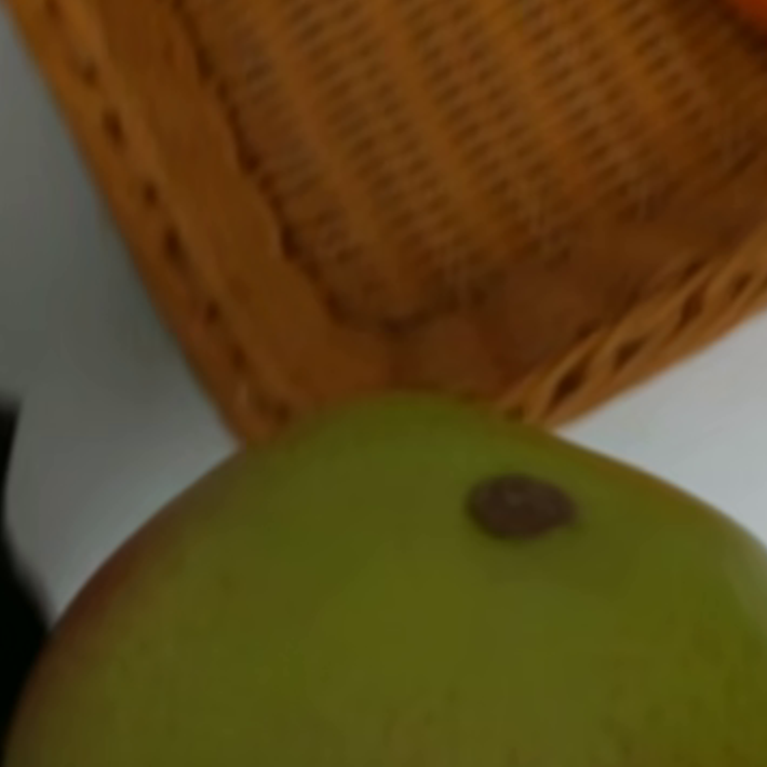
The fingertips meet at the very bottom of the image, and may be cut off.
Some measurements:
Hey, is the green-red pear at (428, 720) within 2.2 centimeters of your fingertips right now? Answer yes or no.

no

